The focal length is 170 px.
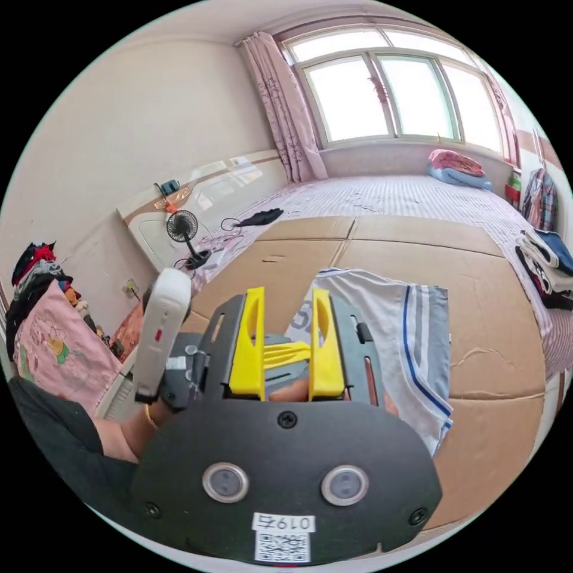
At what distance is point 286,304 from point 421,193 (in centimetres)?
170.1

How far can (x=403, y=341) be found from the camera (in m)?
0.33

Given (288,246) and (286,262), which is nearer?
(286,262)

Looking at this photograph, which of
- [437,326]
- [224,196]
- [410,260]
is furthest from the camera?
[224,196]

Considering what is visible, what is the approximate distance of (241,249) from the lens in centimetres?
111.2

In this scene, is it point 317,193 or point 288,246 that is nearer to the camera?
point 288,246

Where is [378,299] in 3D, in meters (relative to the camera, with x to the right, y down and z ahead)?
(0.261, 0.023, 0.444)

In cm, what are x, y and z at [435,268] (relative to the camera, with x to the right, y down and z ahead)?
(54.6, -8.6, 47.7)

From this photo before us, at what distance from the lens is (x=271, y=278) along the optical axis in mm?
727

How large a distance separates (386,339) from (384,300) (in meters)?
0.12

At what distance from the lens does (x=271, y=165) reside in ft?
7.50

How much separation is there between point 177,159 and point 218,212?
2.649ft

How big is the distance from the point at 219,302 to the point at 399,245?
0.84m

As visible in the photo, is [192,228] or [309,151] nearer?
[192,228]

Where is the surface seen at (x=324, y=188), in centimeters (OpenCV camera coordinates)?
(47.2, -135.5, 193.9)

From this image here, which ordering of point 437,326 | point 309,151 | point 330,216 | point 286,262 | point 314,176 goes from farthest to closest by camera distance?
point 314,176 > point 309,151 > point 330,216 > point 286,262 > point 437,326

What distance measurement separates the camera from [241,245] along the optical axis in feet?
3.90

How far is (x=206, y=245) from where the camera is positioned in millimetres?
1375

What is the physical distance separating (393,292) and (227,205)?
1.96m

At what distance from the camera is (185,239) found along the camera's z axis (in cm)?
109.9

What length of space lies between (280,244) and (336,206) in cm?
72.9

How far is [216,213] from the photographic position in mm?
1655

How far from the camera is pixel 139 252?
1162mm
